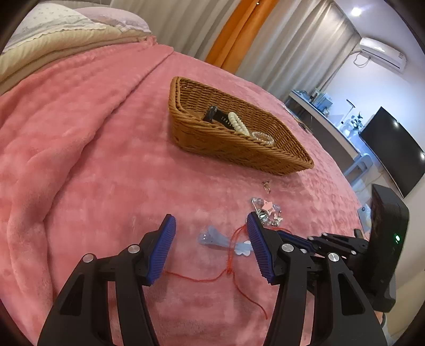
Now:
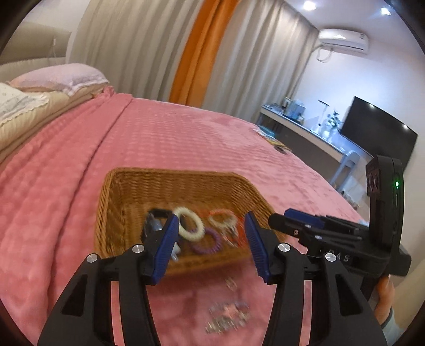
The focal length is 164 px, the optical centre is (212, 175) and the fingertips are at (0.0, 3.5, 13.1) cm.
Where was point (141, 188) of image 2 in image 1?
[197, 99]
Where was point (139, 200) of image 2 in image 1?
[193, 108]
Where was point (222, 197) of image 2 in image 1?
[262, 126]
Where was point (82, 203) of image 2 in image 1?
[139, 98]
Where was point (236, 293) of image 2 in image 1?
[271, 197]
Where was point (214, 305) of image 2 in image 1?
[255, 199]
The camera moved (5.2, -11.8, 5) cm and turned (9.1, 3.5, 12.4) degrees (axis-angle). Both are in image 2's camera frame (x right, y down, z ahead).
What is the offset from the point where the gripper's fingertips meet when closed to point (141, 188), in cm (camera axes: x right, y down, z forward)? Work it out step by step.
Match in image 1: (197, 99)
Lens distortion: too large to triangulate
Estimated depth ≈ 27.6 cm
Right of the camera ≈ -12.7 cm
Down from the camera ≈ 2.3 cm
From the fingertips = (right, down, depth) − fingertips = (-12.7, 2.3, 27.6) − (0.0, 3.5, 13.1) = (-12.7, -1.2, 14.5) cm
Between the fingers? no
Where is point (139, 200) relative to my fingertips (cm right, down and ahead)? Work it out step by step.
Match in image 1: (193, 108)
Lens distortion: too large to triangulate
Estimated depth ≈ 27.6 cm
Right of the camera ≈ -13.3 cm
Down from the camera ≈ 4.5 cm
From the fingertips = (right, down, depth) − fingertips = (-13.3, 4.5, 27.6) − (0.0, 3.5, 13.1) = (-13.3, 1.0, 14.5) cm
Between the fingers? no
